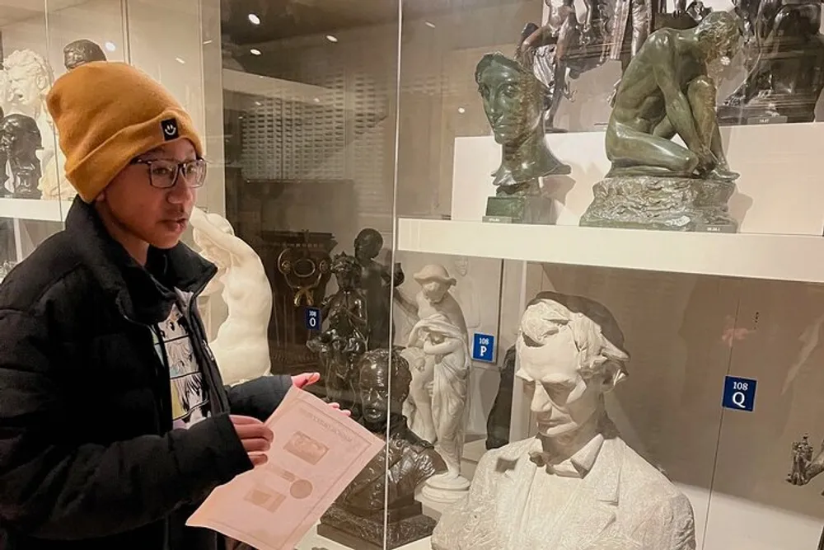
Distance from the orange knit beanie at (112, 122) to the dark bronze sculpture at (652, 129)? Use m. Answer: 1.06 m
What depth would a depth sensor at the camera report for the bronze statue base at (661, 204)? Use m. Answer: 2.05 m
I'd like to know which is nearer the camera: the orange knit beanie at (112, 122) or the green bronze bust at (516, 122). Answer: the orange knit beanie
What's the camera's distance to the dark bronze sculpture at (652, 129)? Use m. Answer: 2.12 m
Is the surface at (540, 55) further away from the camera than the eyeglasses at (173, 171)? Write 1 for yes and 0 for no. Answer: 1
